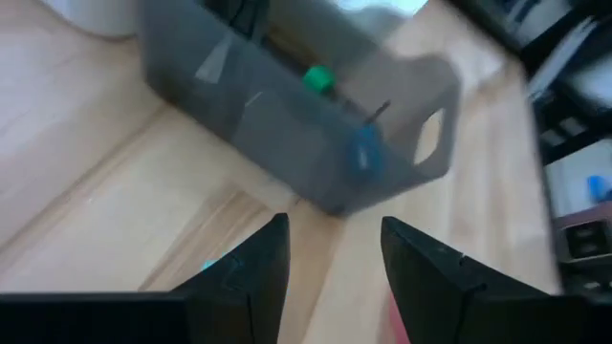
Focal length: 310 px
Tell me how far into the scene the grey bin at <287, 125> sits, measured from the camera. Maybe 17.1 centimeters.
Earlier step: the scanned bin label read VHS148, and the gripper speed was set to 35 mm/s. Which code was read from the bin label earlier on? The bin label read VHS148.
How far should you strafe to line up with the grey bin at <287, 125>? Maybe 2.2 centimeters to the left.
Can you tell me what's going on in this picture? A blurry, tilted view past two dark gripper fingers shows a grey bin with a few items in it on a light wooden surface.
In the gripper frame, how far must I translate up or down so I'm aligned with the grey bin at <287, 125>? I'd say 2.3 centimeters up.
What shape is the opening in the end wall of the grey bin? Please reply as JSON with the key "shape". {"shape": "rounded oblong"}
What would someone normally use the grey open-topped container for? Holding or storing small items
